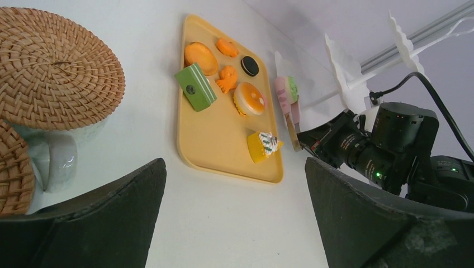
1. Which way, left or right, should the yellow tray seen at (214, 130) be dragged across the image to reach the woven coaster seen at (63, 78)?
left
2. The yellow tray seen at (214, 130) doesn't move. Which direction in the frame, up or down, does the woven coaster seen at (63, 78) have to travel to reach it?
down
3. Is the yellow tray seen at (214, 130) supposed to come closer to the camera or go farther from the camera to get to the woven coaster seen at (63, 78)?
closer
